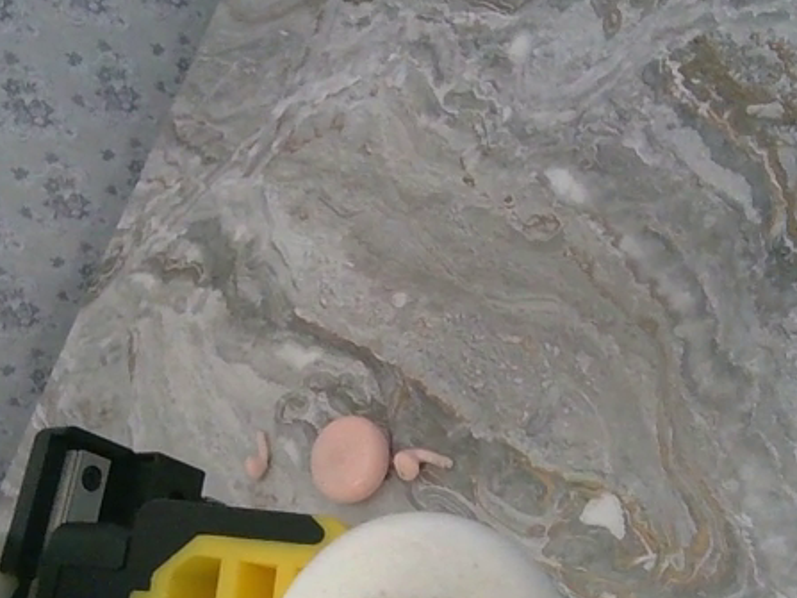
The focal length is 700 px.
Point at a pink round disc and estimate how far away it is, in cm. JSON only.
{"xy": [352, 448], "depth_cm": 39.1}
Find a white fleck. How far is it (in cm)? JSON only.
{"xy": [569, 190], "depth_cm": 37.5}
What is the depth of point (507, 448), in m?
0.354
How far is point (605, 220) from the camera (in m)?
0.358
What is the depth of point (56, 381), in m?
0.639
